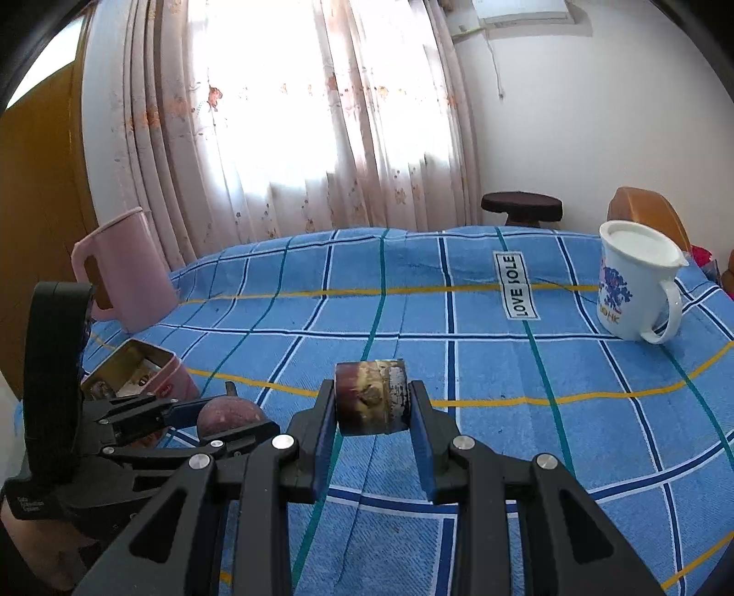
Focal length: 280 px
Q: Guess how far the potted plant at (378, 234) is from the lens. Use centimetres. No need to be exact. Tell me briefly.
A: I don't see a potted plant.
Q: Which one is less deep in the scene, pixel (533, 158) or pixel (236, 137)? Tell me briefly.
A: Pixel (236, 137) is closest.
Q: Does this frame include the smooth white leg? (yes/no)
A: no
